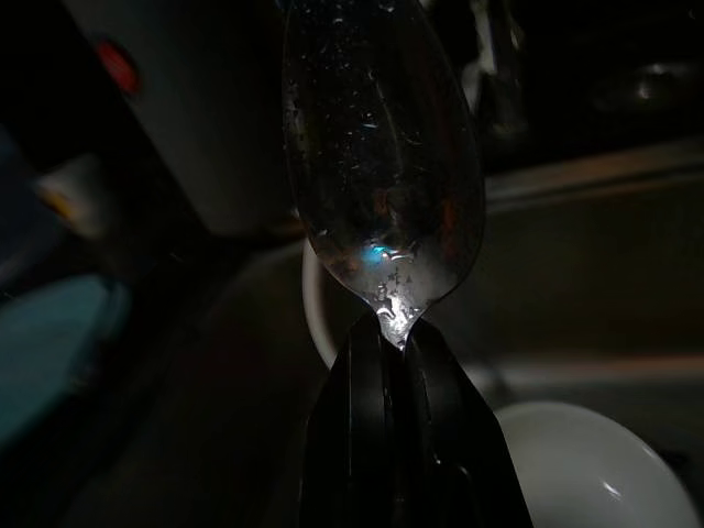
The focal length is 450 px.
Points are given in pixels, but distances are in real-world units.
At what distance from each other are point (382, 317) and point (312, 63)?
65 millimetres

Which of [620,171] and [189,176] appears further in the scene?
[189,176]

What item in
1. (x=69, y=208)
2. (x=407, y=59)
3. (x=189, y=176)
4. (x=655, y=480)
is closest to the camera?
(x=407, y=59)

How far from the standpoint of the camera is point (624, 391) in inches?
14.99

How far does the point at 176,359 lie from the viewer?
0.33m

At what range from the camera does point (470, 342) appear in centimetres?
43.3

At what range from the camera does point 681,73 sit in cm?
33.8

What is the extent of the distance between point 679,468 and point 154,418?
14.93 inches

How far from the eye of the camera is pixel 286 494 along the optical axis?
0.39 meters

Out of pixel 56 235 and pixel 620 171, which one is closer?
pixel 620 171

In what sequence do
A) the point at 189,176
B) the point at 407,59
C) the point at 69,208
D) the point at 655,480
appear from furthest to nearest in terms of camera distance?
the point at 69,208 → the point at 189,176 → the point at 655,480 → the point at 407,59

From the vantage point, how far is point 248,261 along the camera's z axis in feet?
1.38

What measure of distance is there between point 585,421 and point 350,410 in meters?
0.33

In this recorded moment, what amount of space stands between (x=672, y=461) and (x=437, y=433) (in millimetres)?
370

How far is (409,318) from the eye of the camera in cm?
10.2

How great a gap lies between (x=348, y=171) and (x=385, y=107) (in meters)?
0.02

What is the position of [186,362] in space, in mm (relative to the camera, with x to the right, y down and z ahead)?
(-124, 80, 336)

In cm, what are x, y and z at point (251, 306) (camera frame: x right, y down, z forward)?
(-8.9, 4.4, 39.9)

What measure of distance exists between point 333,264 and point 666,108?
34.0cm

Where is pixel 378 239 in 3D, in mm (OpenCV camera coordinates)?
(7, -4, 107)

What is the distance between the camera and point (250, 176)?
1.233 ft

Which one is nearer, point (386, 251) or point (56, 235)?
point (386, 251)

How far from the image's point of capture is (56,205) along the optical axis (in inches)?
20.58
